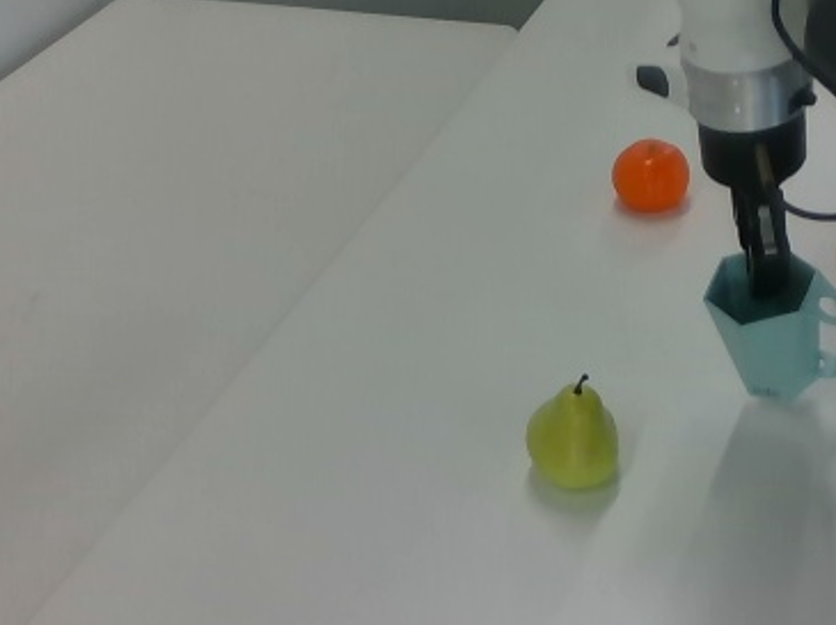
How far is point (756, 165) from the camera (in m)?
0.965
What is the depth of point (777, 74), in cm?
91.1
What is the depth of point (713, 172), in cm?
98.9
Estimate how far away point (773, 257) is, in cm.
98.9
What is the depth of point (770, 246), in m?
0.986
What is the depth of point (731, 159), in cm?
96.7
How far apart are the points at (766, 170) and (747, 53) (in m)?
0.099
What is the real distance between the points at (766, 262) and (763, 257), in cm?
0.9
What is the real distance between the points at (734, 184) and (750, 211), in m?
0.024
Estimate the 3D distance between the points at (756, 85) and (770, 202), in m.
0.103
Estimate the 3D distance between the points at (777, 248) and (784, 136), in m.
0.080
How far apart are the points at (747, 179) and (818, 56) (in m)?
0.162
